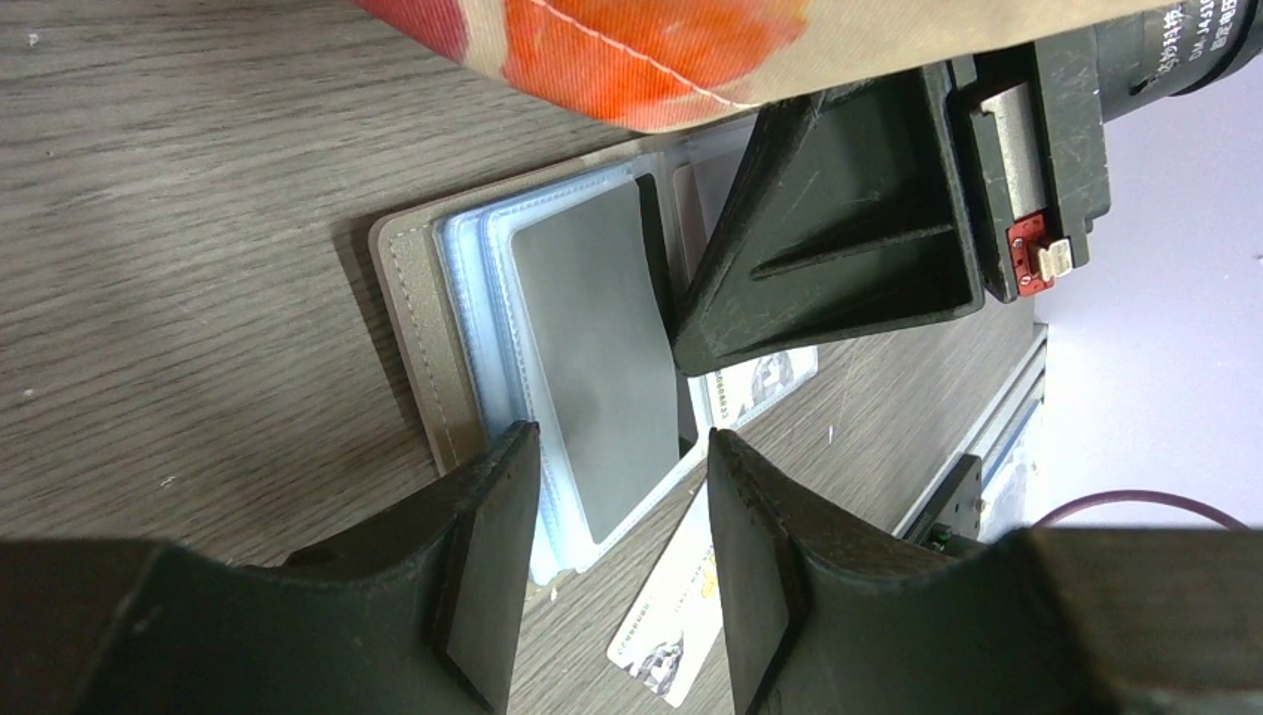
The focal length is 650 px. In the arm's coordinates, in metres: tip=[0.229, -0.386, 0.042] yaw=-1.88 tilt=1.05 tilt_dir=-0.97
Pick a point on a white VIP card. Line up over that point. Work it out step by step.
White VIP card: pixel (665, 639)
Going straight down, the gripper lands at: (576, 428)
Offset right in the picture ~ 0.052 m
Offset up in the picture ~ -0.084 m
Picture right, in the arm's axes = (cos(yaw), sin(yaw)) = (cos(-1.88), sin(-1.88)) = (-0.304, -0.953)
Picture up, in the arm's axes = (-sin(yaw), cos(yaw)) = (0.953, -0.304)
Move = offset right * picture right + offset up * picture up = 0.052 * (-0.304, -0.953) + (-0.084) * (0.953, -0.304) = (-0.096, -0.024) m
Goal = tip + move = (0.229, -0.386) + (-0.096, -0.024) = (0.133, -0.410) m
Distance to move = sqrt((-0.096)**2 + (-0.024)**2) = 0.099 m
Lined up before moving (within 0.02 m)? 0.099 >= 0.02, so no
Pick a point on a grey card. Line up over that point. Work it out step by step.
Grey card: pixel (597, 328)
Going straight down, the gripper lands at: (576, 428)
Offset right in the picture ~ 0.007 m
Offset up in the picture ~ 0.024 m
Picture right, in the arm's axes = (cos(yaw), sin(yaw)) = (cos(-1.88), sin(-1.88)) = (-0.304, -0.953)
Picture up, in the arm's axes = (-sin(yaw), cos(yaw)) = (0.953, -0.304)
Move = offset right * picture right + offset up * picture up = 0.007 * (-0.304, -0.953) + 0.024 * (0.953, -0.304) = (0.021, -0.014) m
Goal = tip + move = (0.229, -0.386) + (0.021, -0.014) = (0.250, -0.400) m
Distance to move = sqrt(0.021**2 + (-0.014)**2) = 0.025 m
Lined up before moving (within 0.02 m)? 0.025 >= 0.02, so no
